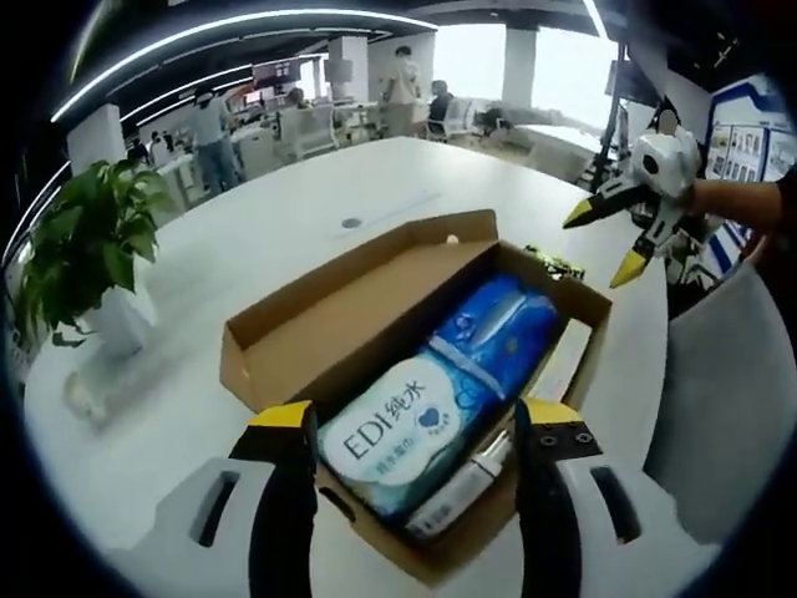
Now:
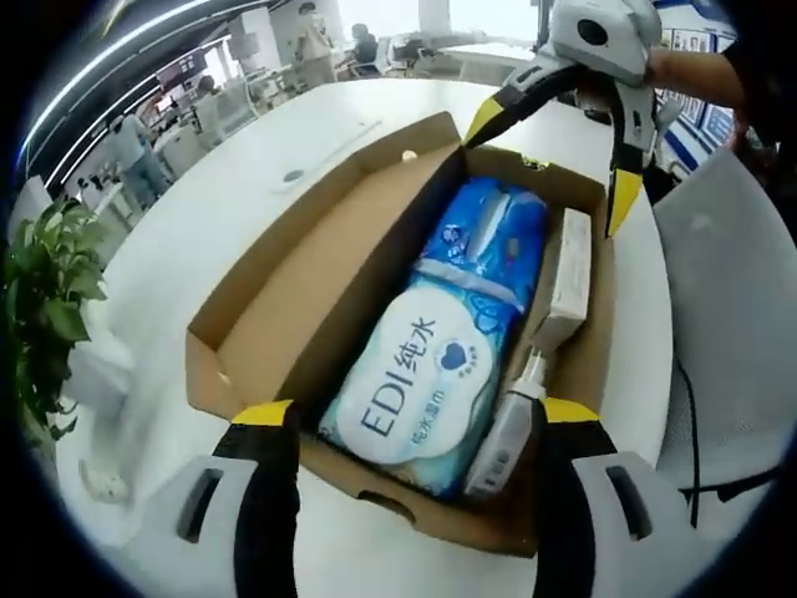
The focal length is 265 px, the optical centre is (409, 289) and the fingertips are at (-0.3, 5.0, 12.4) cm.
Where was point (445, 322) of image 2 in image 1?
[432, 390]
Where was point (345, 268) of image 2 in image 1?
[372, 323]
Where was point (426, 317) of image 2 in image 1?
[419, 382]
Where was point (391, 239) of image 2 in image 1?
[416, 311]
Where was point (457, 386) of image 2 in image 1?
[424, 440]
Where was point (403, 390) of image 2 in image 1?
[383, 430]
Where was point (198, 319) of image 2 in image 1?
[236, 320]
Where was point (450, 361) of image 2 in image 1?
[425, 420]
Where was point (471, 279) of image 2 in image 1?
[466, 363]
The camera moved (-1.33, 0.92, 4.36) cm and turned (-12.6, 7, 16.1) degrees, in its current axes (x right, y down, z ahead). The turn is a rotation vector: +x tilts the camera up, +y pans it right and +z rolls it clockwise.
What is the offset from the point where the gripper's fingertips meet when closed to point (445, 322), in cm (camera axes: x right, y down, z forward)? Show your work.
Match in image 1: (432, 390)
Lens distortion: too large to triangulate
Estimated depth ≈ 15.7 cm
Right of the camera = (x - centre x) * depth / focal length = (445 - 409) * 15.7 / 265 = 2.1 cm
Down from the camera = (y - centre y) * depth / focal length = (322 - 289) * 15.7 / 265 = 2.0 cm
From the fingertips = (right, down, depth) - fingertips = (2.1, 2.0, 15.7) - (-0.3, 5.0, 12.4) = (2.4, -3.0, 3.3) cm
If I closed now, would that point be between the fingertips? no
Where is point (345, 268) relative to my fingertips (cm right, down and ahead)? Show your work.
Match in image 1: (372, 323)
Lens distortion: too large to triangulate
Estimated depth ≈ 16.9 cm
Right of the camera = (x - centre x) * depth / focal length = (345 - 409) * 16.9 / 265 = -4.1 cm
Down from the camera = (y - centre y) * depth / focal length = (268 - 289) * 16.9 / 265 = -1.3 cm
From the fingertips = (right, down, depth) - fingertips = (-4.1, -1.3, 16.9) - (-0.3, 5.0, 12.4) = (-3.8, -6.3, 4.5) cm
If I closed now, would that point be between the fingertips? no
